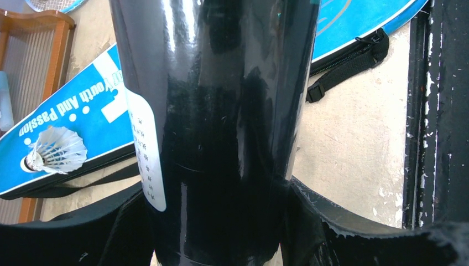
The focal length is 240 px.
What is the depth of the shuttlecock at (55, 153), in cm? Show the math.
True span ≈ 6.4 cm
Endpoints: (53, 173), (60, 127)
Apparent span = √((60 - 53)² + (173 - 127)²) = 47 px
Distance = focal length × true span / apparent span = 240 × 6.4 / 47 = 32.7 cm
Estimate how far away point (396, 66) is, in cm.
24.7
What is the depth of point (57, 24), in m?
0.414
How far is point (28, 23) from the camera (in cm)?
43.1
